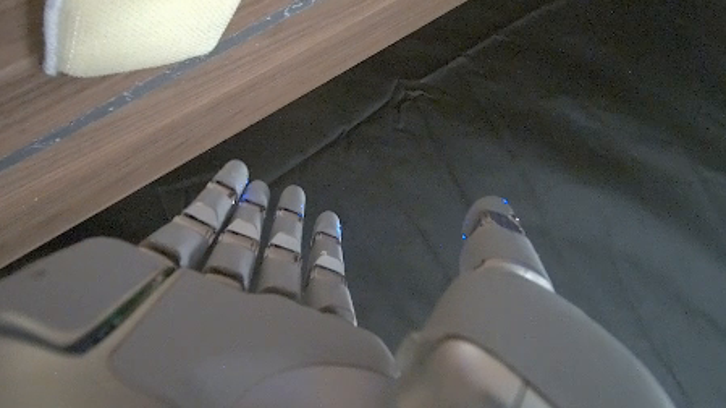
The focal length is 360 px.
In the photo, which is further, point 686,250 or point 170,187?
point 686,250

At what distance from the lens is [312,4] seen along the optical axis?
0.312m

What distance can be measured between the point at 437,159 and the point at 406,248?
0.142m

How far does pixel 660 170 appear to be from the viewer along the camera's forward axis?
71.2 cm

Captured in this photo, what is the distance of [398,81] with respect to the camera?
1.955 feet

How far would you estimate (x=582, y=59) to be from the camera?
27.25 inches

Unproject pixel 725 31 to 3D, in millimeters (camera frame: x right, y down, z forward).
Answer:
(648, -290, 769)

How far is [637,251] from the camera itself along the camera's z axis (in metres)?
0.694

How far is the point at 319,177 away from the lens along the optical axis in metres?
0.551

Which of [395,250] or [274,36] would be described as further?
[395,250]

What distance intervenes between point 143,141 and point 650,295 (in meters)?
0.824

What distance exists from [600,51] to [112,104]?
2.529ft

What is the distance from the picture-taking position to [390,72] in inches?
23.37

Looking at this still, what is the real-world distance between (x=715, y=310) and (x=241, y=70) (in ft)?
2.876

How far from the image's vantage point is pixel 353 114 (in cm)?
57.1

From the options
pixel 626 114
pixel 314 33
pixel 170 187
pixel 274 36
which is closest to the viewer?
pixel 274 36

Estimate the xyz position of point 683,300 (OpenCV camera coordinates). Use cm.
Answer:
(54.6, 15.6, 71.5)

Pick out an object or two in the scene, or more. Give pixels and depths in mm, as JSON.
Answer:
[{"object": "sponge", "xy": [146, 7], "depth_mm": 165}]
